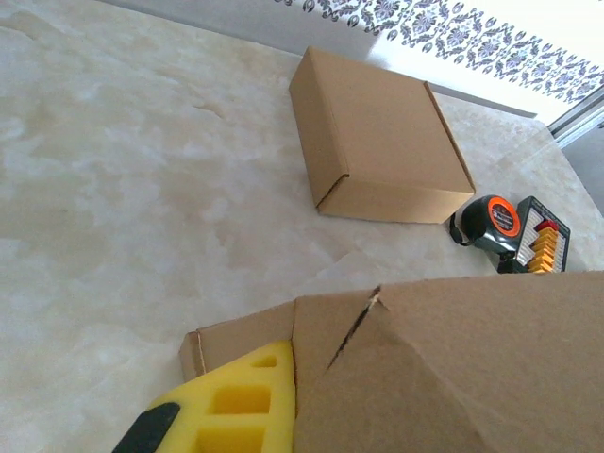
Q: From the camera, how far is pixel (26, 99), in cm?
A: 26.4 cm
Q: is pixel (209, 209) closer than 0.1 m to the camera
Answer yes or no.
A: no
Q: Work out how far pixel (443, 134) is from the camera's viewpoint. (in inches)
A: 14.9 in
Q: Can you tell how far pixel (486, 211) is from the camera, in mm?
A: 371 mm
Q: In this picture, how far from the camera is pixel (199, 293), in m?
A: 0.249 m
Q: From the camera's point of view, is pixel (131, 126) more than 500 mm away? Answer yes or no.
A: no
